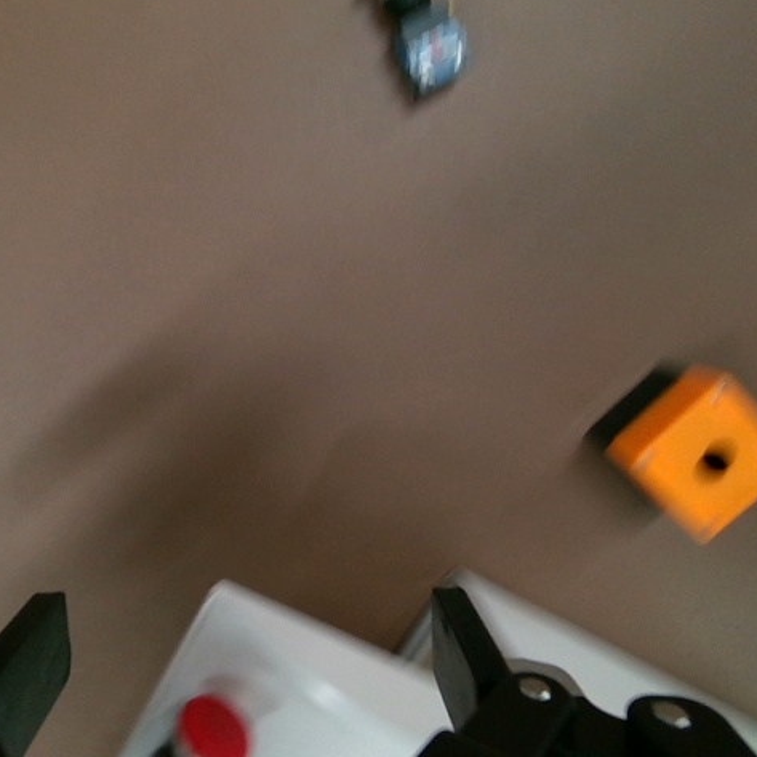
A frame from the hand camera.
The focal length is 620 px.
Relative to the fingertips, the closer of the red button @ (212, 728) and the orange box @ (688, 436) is the red button.
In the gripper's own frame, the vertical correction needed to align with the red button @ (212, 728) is 13.3 cm down.
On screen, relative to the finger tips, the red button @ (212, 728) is lower.
